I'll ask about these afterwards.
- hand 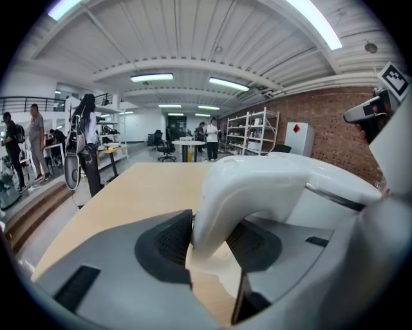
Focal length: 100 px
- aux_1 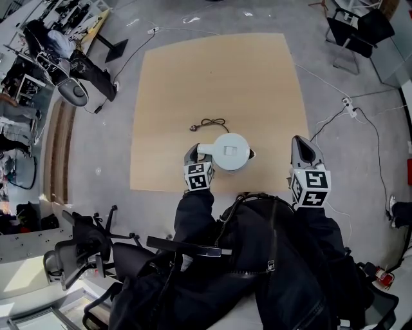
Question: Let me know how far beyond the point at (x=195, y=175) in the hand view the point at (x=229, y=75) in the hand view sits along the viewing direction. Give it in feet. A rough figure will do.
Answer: 5

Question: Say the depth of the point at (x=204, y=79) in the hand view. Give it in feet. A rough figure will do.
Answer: 9

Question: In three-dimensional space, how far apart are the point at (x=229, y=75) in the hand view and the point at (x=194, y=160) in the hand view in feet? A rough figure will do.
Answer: 10

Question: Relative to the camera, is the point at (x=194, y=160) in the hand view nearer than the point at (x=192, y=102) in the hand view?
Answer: Yes

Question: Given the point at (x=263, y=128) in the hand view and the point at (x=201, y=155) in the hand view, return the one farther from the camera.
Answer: point at (x=201, y=155) in the hand view

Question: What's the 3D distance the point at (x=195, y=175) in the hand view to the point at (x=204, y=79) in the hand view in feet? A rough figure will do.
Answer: 12

